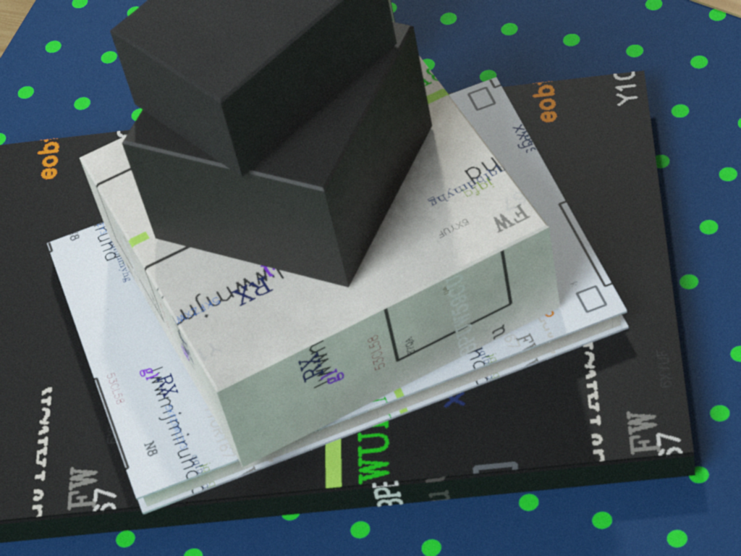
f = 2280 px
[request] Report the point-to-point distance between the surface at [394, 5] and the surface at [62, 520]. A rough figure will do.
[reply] About 26 cm.
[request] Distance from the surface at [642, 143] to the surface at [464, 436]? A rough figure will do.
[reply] About 14 cm.
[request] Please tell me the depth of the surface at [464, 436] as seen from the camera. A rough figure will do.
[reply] About 75 cm.
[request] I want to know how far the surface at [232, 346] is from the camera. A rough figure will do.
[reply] About 72 cm.
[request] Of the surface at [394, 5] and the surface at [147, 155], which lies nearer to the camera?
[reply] The surface at [147, 155].
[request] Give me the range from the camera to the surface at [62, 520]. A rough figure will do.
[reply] About 76 cm.
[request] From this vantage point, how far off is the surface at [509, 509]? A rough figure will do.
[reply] About 75 cm.
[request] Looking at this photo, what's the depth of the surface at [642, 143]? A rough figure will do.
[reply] About 82 cm.
